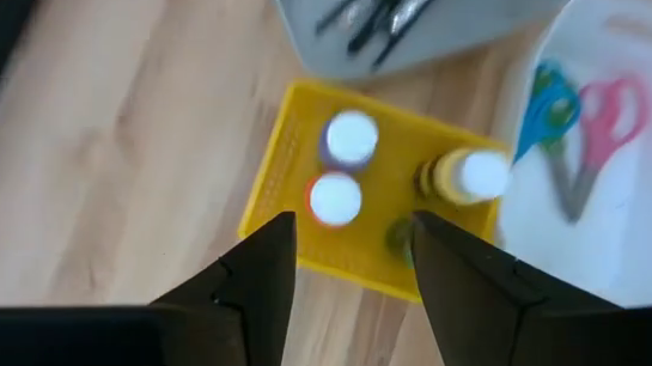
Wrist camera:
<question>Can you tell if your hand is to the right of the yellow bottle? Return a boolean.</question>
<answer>false</answer>
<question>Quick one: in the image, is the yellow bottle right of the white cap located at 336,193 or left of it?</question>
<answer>right</answer>
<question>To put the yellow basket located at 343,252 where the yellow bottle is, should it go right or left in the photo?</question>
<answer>right</answer>
